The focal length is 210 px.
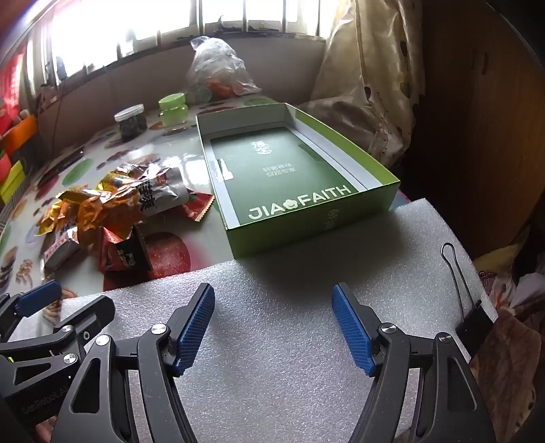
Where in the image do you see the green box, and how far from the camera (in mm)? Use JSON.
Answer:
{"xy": [307, 218], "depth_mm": 134}

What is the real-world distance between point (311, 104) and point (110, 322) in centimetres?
73.0

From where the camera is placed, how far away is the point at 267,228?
12.7 centimetres

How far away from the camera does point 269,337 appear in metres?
0.105

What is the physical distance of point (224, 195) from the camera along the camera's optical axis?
0.189 meters

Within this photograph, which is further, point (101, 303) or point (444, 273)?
point (444, 273)

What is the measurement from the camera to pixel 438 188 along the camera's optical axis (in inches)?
23.58

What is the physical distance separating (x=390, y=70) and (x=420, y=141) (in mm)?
285

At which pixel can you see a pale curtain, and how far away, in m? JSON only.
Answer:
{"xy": [371, 85], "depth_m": 0.443}

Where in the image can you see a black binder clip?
(473, 320)

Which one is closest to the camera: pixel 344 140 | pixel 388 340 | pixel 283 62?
pixel 388 340

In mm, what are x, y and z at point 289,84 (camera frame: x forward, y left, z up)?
(612, -63, 525)

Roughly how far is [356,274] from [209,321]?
96 mm

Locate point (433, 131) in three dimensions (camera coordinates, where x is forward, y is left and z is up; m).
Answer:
(0.518, -0.582, 0.362)

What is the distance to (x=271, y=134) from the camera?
0.926ft

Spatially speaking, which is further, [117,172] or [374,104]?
[374,104]

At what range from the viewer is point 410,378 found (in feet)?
0.262

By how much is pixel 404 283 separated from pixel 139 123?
1.660ft

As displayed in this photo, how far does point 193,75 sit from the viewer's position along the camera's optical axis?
411 mm

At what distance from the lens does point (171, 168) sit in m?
0.177
